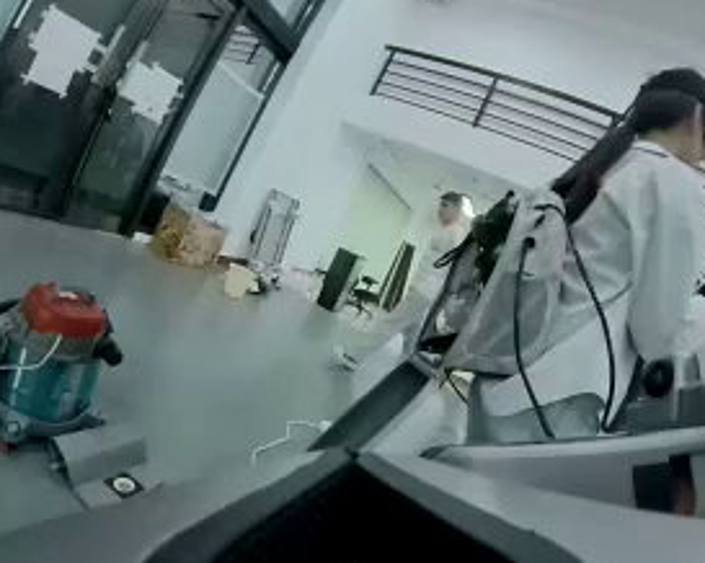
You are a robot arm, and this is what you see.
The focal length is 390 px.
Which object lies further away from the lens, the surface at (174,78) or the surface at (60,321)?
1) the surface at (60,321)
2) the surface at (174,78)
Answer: 2
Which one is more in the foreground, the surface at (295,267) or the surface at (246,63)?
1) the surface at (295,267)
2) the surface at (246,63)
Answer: 2
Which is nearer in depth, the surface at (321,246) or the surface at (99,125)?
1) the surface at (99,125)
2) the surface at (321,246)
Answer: 1
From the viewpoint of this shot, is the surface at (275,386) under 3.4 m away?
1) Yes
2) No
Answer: 1
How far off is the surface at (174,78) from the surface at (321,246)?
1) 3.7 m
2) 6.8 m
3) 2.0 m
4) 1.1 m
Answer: 1
